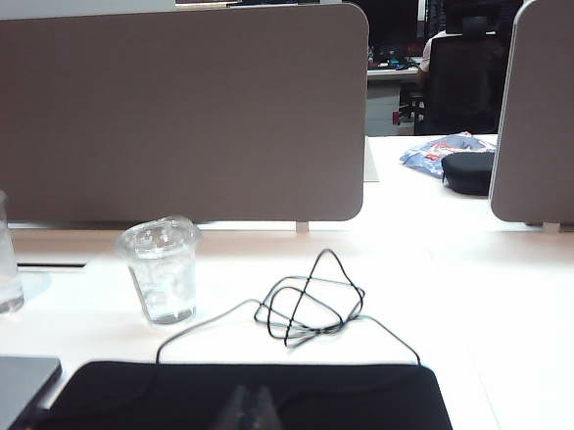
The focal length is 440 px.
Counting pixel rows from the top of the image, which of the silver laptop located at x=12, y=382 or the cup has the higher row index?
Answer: the silver laptop
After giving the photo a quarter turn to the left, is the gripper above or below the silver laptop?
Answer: above
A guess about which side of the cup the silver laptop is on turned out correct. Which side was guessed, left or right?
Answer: left
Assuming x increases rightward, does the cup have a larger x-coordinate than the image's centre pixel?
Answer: no
